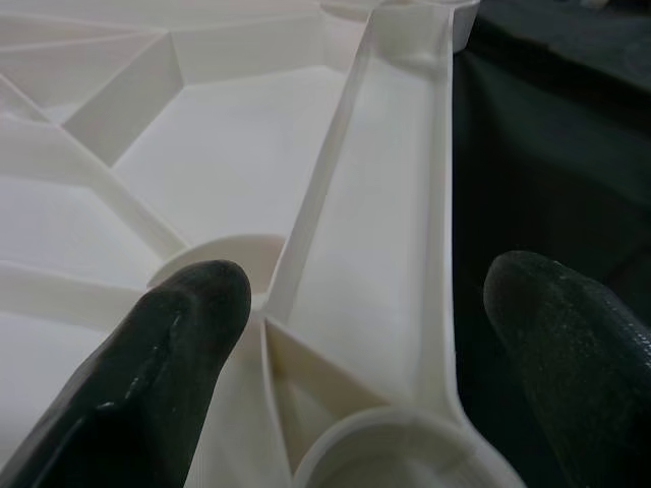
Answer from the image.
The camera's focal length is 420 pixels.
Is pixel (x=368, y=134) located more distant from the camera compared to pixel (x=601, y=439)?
Yes
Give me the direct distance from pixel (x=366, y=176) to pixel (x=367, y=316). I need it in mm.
84 mm
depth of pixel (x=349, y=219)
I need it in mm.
185 mm
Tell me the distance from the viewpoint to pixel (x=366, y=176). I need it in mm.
206 mm
